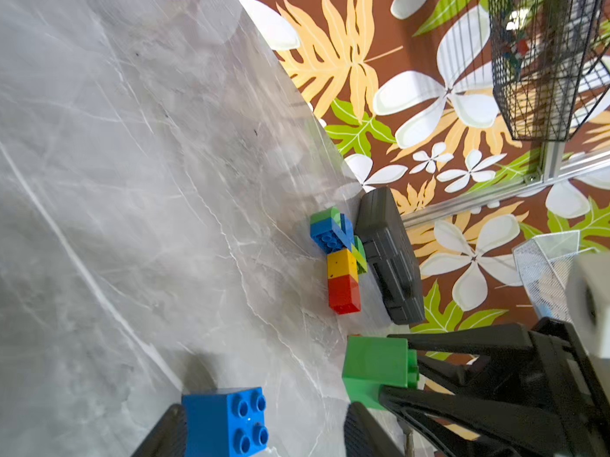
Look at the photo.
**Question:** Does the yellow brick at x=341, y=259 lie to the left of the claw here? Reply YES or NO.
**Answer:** NO

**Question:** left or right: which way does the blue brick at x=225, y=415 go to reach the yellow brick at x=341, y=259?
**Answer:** right

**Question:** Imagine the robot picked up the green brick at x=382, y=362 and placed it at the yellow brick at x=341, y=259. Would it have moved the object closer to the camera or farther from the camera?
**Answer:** farther

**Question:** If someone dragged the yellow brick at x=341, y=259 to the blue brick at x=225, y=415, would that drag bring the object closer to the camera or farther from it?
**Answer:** closer

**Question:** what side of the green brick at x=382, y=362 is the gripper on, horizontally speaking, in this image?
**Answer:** left

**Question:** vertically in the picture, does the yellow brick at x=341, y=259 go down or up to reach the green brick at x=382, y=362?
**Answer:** down

